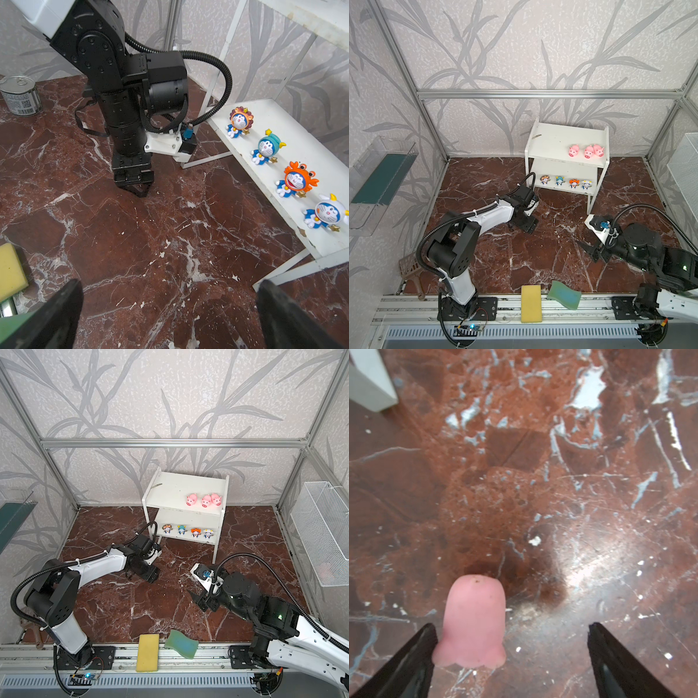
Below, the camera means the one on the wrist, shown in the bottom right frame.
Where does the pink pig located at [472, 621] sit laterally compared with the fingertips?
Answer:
1.8cm left
